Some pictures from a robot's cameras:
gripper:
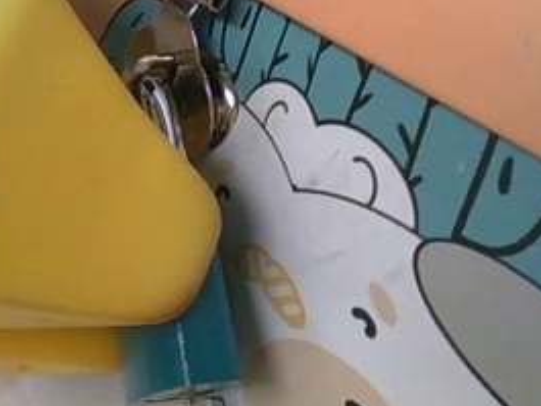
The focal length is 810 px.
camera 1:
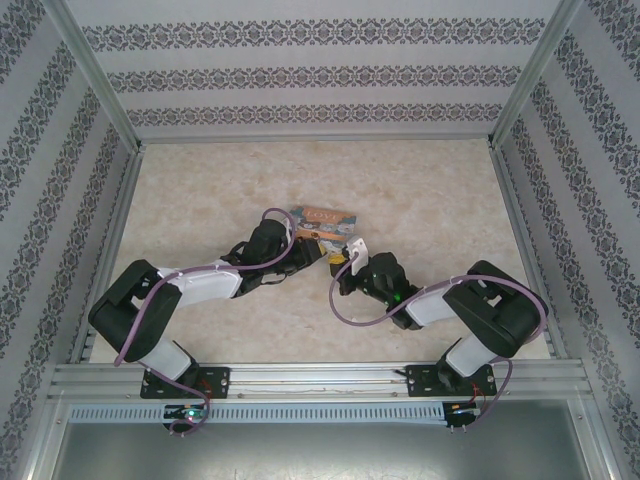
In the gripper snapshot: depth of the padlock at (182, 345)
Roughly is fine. 9 centimeters
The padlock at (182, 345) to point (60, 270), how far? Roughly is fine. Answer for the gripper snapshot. 2 centimeters
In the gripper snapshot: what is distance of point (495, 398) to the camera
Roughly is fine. 7 centimeters
